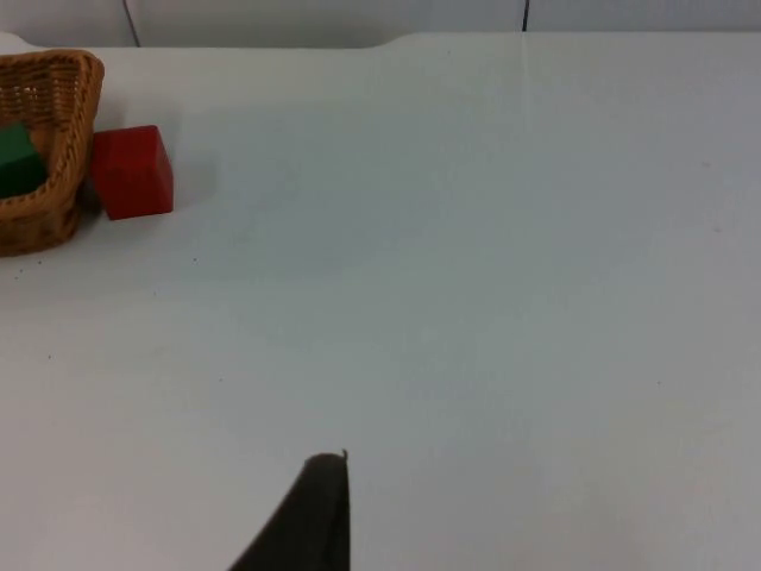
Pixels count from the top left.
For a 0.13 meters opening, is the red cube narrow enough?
yes
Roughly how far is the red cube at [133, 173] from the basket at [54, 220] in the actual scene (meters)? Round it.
0.07
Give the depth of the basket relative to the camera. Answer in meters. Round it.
0.52
